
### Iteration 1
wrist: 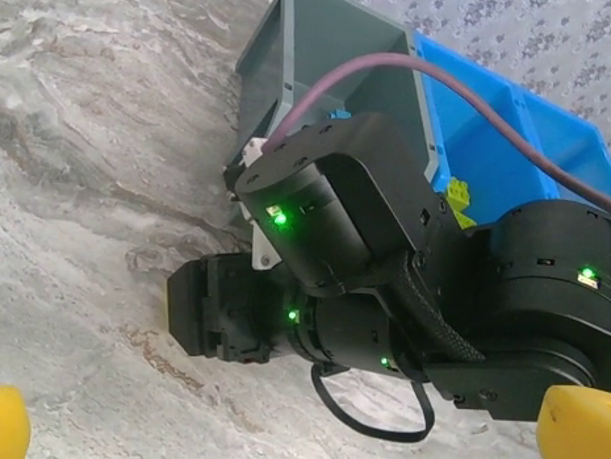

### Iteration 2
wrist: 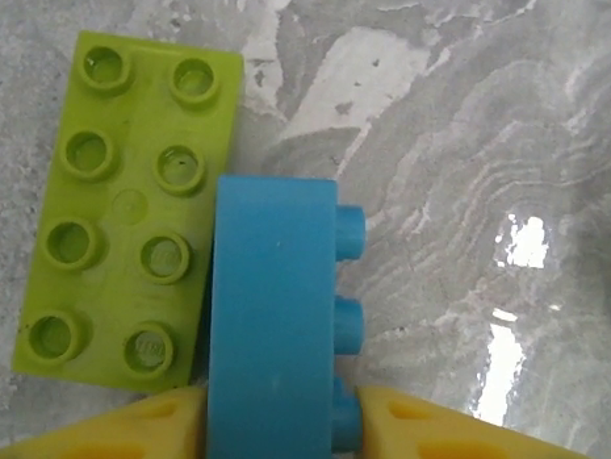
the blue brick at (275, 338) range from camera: 78 mm
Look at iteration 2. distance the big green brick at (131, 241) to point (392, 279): 56 mm
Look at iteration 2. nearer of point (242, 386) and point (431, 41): point (242, 386)
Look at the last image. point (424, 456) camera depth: 70 mm
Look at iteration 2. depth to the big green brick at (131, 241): 89 mm
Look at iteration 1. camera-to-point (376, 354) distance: 232 mm
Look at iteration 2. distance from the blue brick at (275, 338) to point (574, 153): 85 mm
